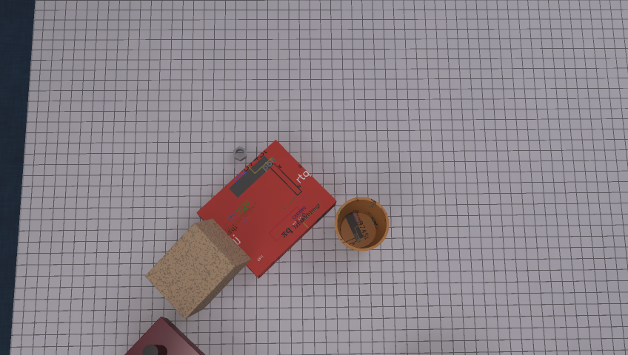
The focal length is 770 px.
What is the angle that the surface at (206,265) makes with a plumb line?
69 degrees
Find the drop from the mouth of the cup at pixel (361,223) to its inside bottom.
0.040 metres
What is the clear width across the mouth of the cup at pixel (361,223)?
0.048 metres
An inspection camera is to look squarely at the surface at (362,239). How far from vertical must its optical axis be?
0 degrees
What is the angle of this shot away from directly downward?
13 degrees
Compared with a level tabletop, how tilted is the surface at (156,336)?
0 degrees
